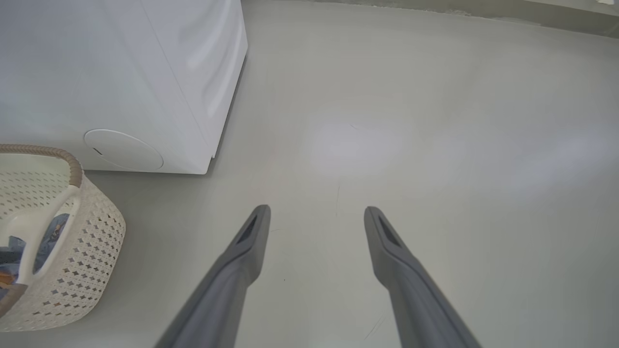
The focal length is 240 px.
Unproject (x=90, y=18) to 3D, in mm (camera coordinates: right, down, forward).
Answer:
(-182, -131, 185)

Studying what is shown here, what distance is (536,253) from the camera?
1.065 feet

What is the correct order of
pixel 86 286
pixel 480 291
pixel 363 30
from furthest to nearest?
pixel 363 30 → pixel 480 291 → pixel 86 286

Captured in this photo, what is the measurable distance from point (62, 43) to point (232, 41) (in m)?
0.31

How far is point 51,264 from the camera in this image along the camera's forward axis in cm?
22.2

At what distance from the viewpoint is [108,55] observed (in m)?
0.21

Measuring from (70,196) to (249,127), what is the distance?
0.28 meters

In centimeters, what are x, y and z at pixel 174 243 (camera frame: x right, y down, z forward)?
(-19.5, 10.0, 34.1)

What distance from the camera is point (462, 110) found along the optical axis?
1.595 feet

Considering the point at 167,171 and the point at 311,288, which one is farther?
the point at 167,171

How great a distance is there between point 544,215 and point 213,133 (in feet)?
1.80

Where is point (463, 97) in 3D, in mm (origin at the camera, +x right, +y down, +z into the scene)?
(337, -168, 507)

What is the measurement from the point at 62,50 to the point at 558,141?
76.5cm

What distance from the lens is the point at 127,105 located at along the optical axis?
0.867 feet

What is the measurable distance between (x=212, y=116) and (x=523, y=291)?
51.6 centimetres

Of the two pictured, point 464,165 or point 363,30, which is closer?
point 464,165

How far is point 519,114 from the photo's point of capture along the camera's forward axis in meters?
0.48

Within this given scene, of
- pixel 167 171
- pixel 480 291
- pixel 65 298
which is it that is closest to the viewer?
pixel 65 298

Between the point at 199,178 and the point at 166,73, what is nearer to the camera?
the point at 166,73

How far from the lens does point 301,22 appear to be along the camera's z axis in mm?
661

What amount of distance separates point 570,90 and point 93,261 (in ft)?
3.22

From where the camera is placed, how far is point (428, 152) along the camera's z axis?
427 mm

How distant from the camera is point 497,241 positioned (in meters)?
0.34
